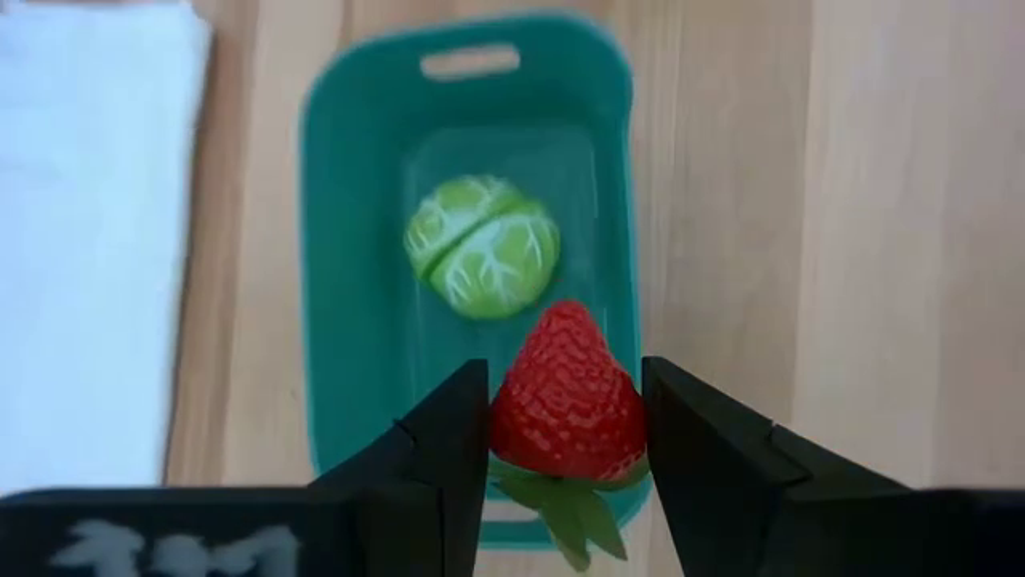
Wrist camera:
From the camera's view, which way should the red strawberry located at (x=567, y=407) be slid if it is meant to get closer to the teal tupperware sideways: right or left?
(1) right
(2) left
(2) left
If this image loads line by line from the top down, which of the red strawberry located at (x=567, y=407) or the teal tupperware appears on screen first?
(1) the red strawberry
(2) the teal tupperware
(2) the teal tupperware
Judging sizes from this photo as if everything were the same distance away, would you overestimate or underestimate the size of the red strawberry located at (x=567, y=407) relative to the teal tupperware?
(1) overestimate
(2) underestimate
(1) overestimate
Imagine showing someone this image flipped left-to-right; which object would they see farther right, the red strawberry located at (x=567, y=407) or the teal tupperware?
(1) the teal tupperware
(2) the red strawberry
(1) the teal tupperware
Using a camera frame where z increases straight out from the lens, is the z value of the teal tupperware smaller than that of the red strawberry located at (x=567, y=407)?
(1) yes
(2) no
(2) no
